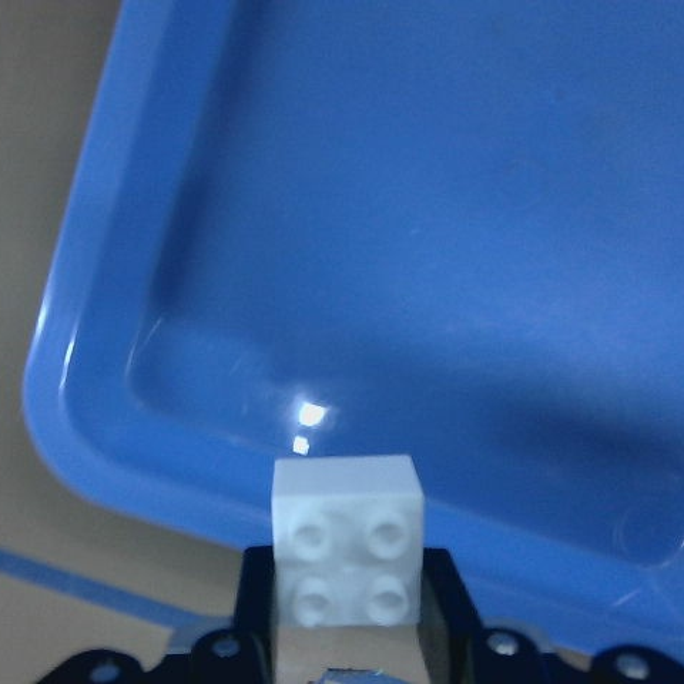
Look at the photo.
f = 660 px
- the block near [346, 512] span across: 3.2 cm
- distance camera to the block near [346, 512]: 14.0 cm
